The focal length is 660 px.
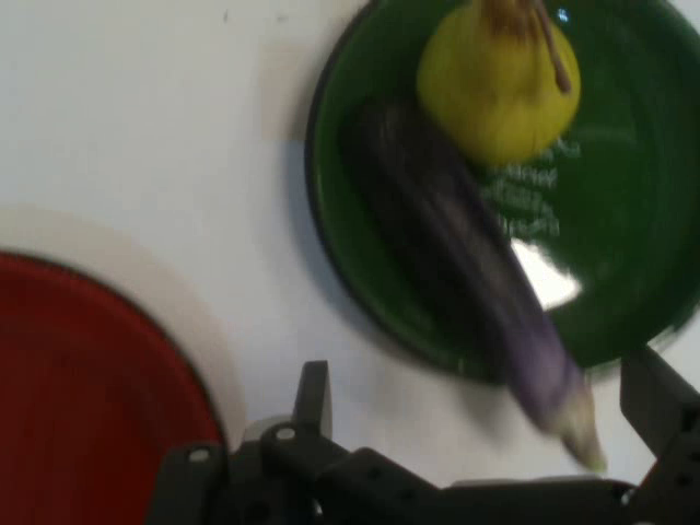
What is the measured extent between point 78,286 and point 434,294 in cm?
17.4

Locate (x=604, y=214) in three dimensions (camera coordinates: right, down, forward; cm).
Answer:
(13.6, -2.5, 35.8)

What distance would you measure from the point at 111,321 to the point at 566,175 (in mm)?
246

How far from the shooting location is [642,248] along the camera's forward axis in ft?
1.172

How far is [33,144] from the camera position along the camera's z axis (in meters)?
0.337

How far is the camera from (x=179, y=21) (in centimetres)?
34.9

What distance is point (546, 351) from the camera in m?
0.305

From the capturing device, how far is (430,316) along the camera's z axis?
0.337 m

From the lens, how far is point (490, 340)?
1.026ft

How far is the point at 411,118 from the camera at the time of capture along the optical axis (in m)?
0.331

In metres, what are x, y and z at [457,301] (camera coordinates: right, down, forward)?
(0.052, 0.019, 0.321)

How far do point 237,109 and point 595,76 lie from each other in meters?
0.194

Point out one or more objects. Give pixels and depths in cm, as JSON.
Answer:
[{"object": "green plate", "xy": [646, 220], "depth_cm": 35.9}, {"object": "pear", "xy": [498, 92], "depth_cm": 30.9}, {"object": "eggplant", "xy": [470, 264], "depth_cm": 31.2}, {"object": "red plate", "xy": [76, 394], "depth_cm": 32.8}]

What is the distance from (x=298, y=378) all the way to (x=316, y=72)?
0.162m

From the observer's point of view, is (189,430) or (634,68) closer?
(189,430)

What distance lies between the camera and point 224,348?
33.7cm
